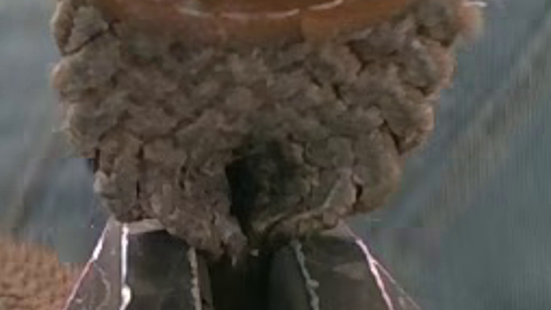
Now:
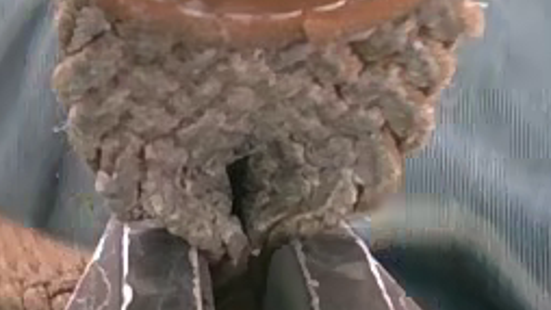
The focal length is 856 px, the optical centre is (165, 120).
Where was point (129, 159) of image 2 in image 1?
moved
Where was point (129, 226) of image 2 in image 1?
on the gripper
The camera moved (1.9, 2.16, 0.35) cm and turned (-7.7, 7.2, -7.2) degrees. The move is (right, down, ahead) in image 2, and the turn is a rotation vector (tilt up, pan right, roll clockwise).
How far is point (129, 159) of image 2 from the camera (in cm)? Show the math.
Same point in image 1: it moved, so can't triangulate
Depth ≈ 7.5 cm
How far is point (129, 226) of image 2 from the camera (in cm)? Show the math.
Same point in image 1: it moves with the camera, so can't triangulate
Depth ≈ 7.9 cm
